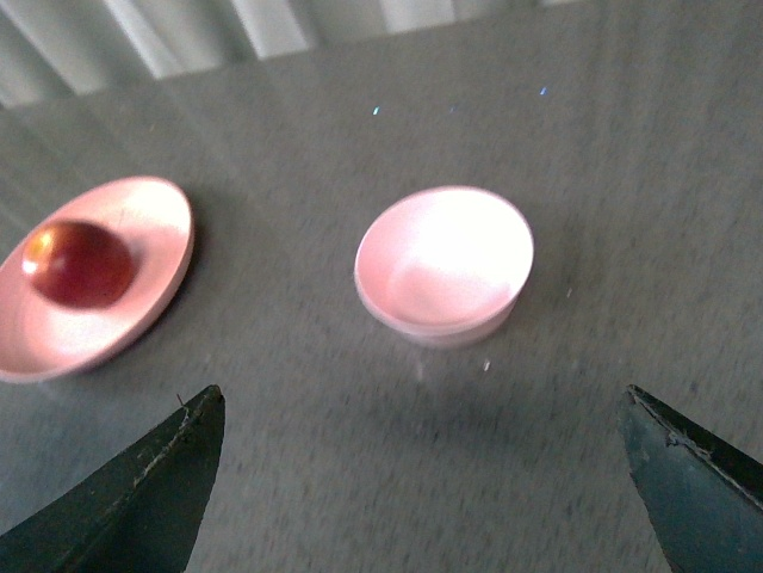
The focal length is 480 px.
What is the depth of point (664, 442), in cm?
8.5
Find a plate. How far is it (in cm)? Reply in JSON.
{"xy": [49, 340], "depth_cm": 42.3}
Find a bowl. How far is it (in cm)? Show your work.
Location: (444, 262)
Edges: (405, 337), (479, 189)
Size in the image = √((479 − 405)² + (337 − 189)²) = 165 px
Physical size ≈ 12.0 cm
Distance from the camera = focal length × physical size ÷ size in the image = 480 × 12.0 ÷ 165 = 34.9 cm
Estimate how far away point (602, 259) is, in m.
0.338
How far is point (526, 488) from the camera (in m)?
0.267
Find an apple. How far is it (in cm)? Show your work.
Location: (78, 263)
Edges: (58, 302), (97, 224)
Size in the image = √((97 − 58)² + (302 − 224)²) = 87 px
Physical size ≈ 7.4 cm
Distance from the camera = focal length × physical size ÷ size in the image = 480 × 7.4 ÷ 87 = 40.8 cm
